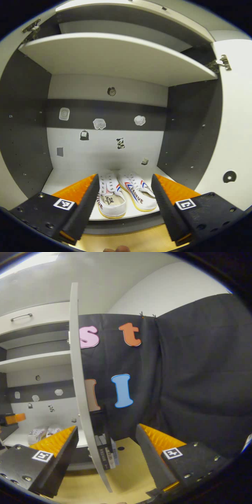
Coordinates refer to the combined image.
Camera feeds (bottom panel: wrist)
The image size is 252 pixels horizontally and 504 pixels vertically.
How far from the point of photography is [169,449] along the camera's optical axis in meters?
0.075

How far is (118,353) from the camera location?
0.895m

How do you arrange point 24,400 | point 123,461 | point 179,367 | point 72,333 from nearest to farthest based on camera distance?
1. point 72,333
2. point 24,400
3. point 123,461
4. point 179,367

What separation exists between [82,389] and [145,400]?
2.841 ft

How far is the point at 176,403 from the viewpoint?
0.861 meters

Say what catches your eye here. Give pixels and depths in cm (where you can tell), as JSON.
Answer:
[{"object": "shoes", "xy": [43, 433], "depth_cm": 42.0}, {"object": "wooden floor", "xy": [126, 469]}, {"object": "handle", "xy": [21, 317], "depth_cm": 25.4}]

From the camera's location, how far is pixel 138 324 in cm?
96.9

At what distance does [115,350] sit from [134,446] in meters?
0.934

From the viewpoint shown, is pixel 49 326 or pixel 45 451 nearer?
pixel 45 451

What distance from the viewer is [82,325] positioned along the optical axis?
2.673 ft

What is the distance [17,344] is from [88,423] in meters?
0.673

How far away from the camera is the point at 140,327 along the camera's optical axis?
97.1 centimetres

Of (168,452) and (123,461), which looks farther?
(123,461)

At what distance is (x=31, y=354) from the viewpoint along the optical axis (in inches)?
18.95

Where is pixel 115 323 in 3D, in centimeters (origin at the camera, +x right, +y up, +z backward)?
(-6.9, 56.0, -90.7)

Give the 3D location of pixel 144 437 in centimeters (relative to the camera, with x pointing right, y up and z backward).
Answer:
(2.5, -7.7, -11.3)

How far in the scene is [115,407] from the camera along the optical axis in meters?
0.902

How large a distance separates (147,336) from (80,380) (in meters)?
0.961
